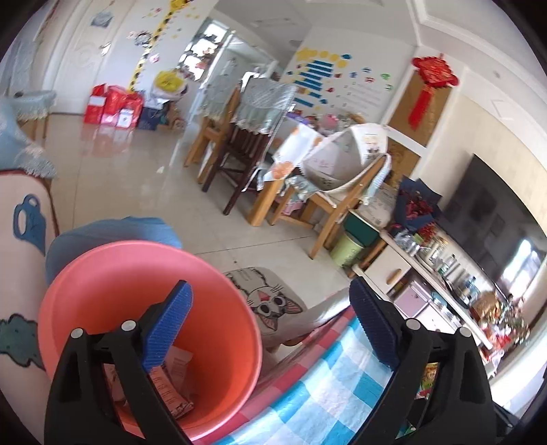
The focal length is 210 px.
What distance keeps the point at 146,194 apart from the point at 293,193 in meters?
1.033

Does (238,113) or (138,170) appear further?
(138,170)

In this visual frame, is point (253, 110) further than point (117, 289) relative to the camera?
Yes

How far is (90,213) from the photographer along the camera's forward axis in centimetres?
79.0

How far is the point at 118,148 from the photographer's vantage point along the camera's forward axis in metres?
1.510

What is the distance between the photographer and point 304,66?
2.040 metres

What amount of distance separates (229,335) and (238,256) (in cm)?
92.7

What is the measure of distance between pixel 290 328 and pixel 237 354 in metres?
0.184

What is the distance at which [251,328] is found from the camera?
0.661ft

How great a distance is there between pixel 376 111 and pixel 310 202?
1124mm

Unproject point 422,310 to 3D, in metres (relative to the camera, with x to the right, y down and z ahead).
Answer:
(1.081, 0.622, 1.106)

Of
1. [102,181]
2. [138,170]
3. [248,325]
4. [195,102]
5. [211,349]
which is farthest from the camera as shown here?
[195,102]

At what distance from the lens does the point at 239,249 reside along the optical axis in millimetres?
1195

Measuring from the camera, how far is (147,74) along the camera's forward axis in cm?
194.5

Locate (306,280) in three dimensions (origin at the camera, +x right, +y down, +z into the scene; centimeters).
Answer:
(22.5, 35.0, 125.4)

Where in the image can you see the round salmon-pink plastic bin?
(144, 308)

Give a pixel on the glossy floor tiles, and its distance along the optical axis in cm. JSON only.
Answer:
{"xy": [112, 164], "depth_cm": 124.6}

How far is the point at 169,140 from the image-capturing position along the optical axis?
2.317 meters

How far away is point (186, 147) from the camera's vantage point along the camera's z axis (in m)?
2.332
